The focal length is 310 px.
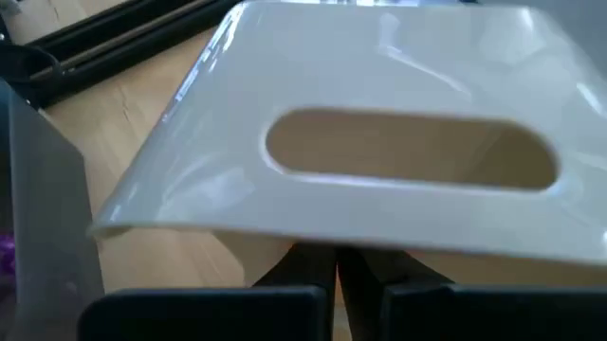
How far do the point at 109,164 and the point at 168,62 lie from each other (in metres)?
0.12

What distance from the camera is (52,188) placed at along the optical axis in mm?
213

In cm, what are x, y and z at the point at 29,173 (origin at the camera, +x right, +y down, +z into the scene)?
(-17.8, 0.2, 19.4)

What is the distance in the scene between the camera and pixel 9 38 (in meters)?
0.31

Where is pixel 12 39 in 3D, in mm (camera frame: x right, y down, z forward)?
(-335, -149, 347)

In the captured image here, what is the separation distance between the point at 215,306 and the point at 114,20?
404 millimetres

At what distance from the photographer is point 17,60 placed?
289 millimetres

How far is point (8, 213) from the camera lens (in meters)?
0.26

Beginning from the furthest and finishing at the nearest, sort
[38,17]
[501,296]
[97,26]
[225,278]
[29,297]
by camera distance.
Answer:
[38,17]
[97,26]
[225,278]
[29,297]
[501,296]

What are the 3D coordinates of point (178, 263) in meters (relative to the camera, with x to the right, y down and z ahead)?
(-0.102, 0.073, 0.241)

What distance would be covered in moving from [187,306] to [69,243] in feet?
0.77

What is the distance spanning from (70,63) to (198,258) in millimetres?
243

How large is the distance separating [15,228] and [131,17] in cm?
26.8

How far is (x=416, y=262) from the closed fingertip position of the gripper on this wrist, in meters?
0.04

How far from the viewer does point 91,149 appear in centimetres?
28.7

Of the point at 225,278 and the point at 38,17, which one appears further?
the point at 38,17

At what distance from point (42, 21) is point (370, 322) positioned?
0.49 m

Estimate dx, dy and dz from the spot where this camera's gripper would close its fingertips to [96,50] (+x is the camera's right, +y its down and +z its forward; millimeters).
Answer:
(-234, -145, 211)

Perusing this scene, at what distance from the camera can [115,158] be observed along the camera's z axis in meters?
0.28

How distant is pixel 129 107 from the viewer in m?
0.31

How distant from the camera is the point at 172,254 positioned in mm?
243

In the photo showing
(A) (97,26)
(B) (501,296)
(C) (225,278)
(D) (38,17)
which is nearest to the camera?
(B) (501,296)

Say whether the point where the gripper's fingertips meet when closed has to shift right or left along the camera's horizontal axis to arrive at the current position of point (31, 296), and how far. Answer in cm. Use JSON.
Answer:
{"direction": "left", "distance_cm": 15.5}

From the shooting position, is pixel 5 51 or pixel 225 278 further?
pixel 5 51

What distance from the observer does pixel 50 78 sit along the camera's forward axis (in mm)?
296

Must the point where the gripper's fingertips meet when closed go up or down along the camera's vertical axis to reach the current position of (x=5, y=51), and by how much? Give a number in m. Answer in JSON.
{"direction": "up", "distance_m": 0.130}

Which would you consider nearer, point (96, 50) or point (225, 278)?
point (225, 278)
